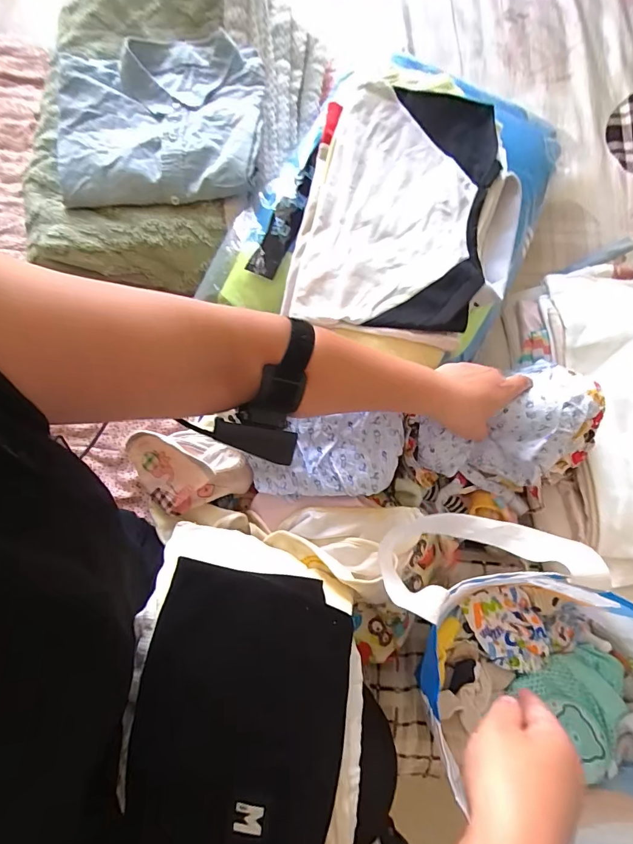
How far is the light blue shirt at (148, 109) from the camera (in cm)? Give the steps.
Opposite edges: (57, 119), (262, 119)
Physical size ~ 28.2 cm
Size in pixels = 262 - 57 = 205 px
Focal length ~ 400 px
Depth = focal length * physical size / size in pixels = 400 * 28.2 / 205 = 55.0 cm
